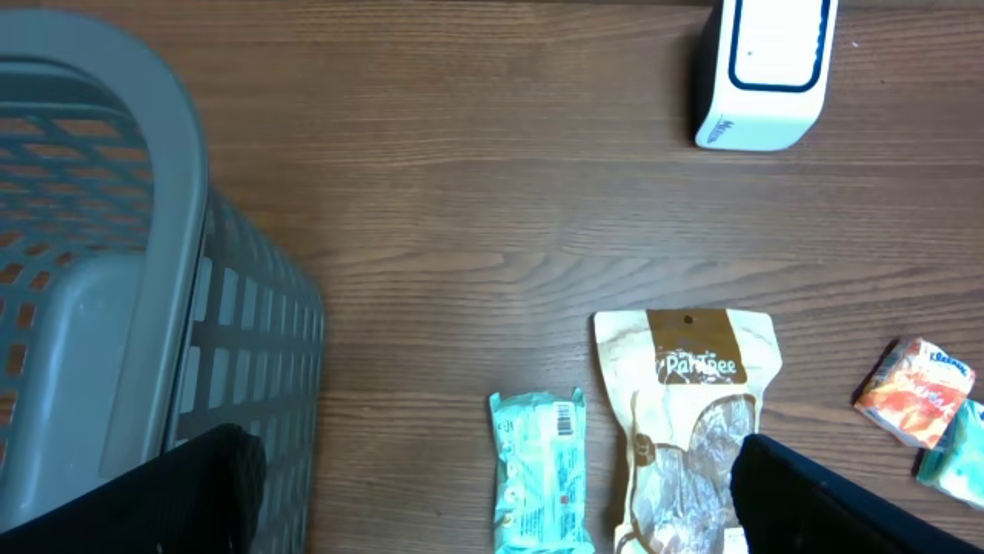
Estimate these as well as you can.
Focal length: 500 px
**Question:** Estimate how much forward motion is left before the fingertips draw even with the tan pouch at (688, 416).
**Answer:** Around 0.225 m forward.

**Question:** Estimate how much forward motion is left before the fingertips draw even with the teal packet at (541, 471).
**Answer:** Around 0.211 m forward.

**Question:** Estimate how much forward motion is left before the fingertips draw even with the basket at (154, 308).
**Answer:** Around 0.043 m forward.

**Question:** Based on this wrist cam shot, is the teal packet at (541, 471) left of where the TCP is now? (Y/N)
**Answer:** N.

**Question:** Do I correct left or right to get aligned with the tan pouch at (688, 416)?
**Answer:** The tan pouch at (688, 416)? right.

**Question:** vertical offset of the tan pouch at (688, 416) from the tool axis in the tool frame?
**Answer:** It's 0.189 m down.

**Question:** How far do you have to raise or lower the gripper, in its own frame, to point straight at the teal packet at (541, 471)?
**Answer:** You'd move 0.232 m down.

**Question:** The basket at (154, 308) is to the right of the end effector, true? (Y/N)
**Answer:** N.

